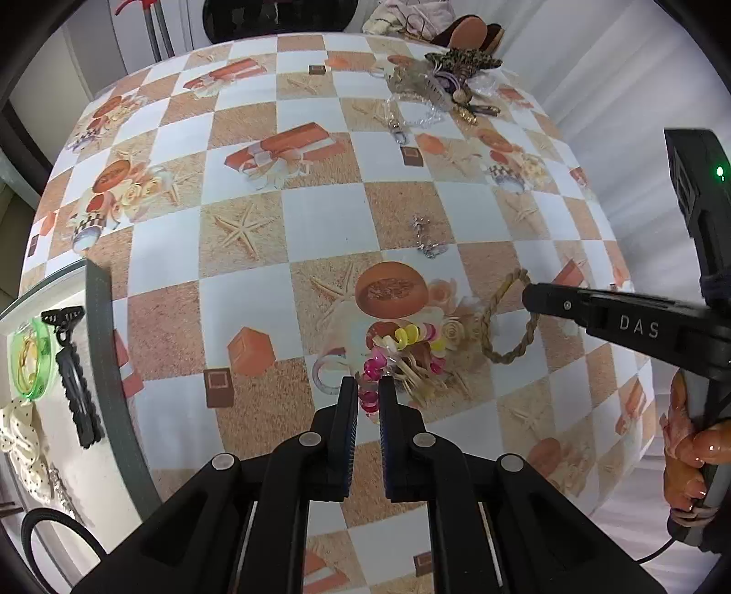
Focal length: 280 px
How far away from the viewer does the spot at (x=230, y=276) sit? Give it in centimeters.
around 18 cm
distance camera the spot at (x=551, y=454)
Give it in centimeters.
around 20 cm
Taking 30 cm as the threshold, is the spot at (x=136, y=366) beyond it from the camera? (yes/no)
no
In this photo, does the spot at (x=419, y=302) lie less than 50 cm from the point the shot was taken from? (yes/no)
yes
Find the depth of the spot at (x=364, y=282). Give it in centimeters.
around 20 cm
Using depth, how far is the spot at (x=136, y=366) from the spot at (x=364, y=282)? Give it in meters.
around 0.18 m
